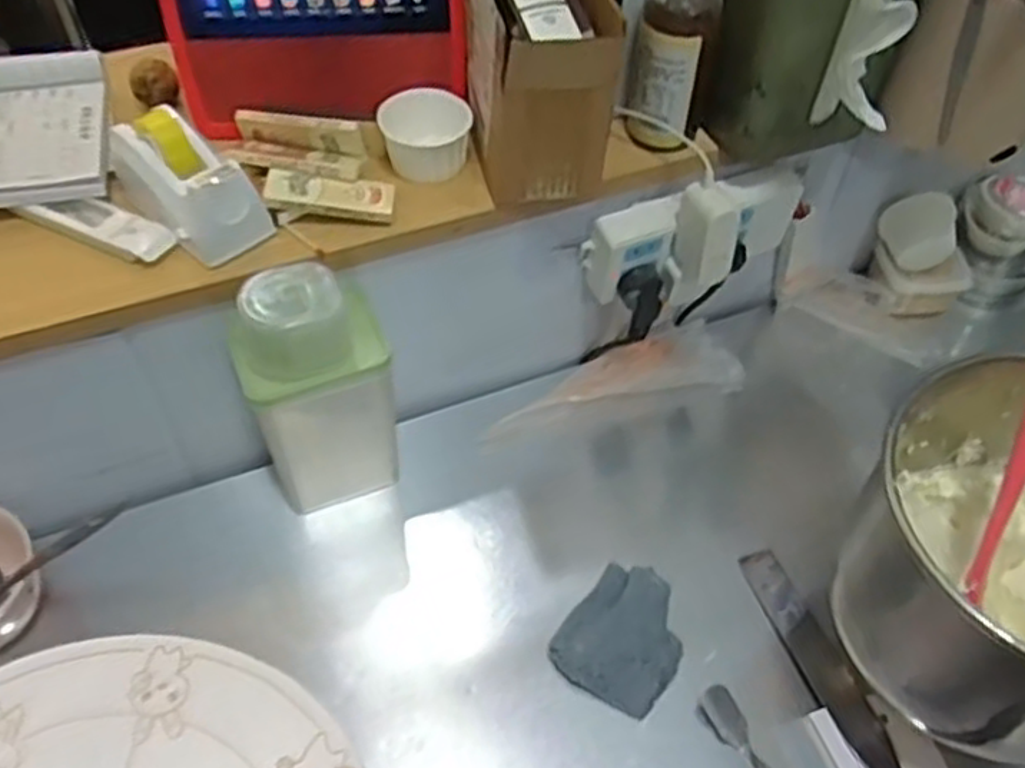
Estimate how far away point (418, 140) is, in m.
0.62
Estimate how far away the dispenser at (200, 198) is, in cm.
59.8
